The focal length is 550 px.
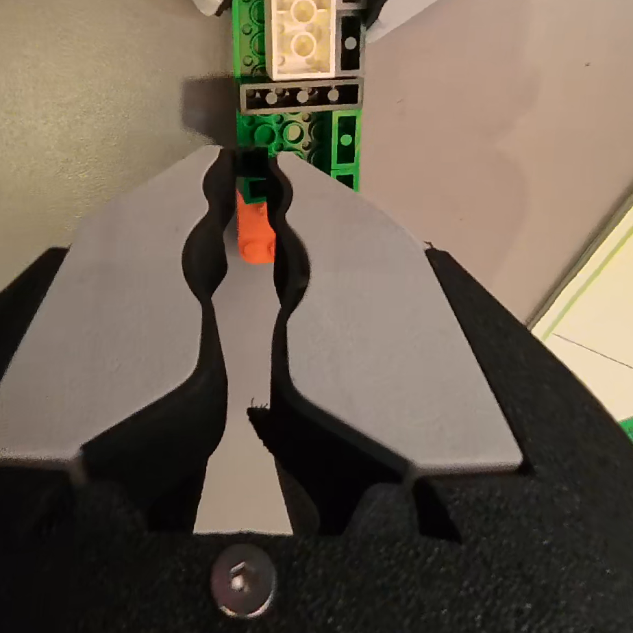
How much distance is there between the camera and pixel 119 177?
157 millimetres

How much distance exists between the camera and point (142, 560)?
0.181 feet

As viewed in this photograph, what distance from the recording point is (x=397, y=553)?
5.9 cm

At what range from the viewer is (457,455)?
0.233ft

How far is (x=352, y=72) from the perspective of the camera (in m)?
0.131

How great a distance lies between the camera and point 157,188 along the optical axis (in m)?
0.104

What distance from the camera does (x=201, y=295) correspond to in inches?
4.00

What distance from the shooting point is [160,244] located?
92 millimetres

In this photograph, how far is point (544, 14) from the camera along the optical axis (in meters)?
0.151
